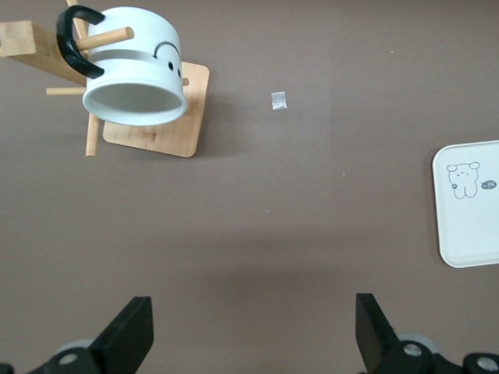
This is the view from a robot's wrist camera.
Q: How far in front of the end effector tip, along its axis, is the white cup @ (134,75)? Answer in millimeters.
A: About 145 mm.
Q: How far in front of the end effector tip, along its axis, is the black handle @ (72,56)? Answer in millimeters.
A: About 129 mm.
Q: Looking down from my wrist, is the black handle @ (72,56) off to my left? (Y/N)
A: Y.
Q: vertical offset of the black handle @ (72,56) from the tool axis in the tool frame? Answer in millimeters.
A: Shift 146 mm up.
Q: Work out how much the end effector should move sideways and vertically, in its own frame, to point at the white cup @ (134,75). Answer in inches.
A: You'd move 4.5 in to the left and 5.3 in up.
